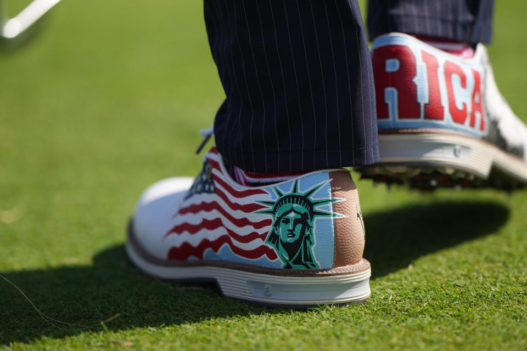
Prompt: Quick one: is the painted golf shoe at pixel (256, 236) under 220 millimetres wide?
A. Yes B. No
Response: A

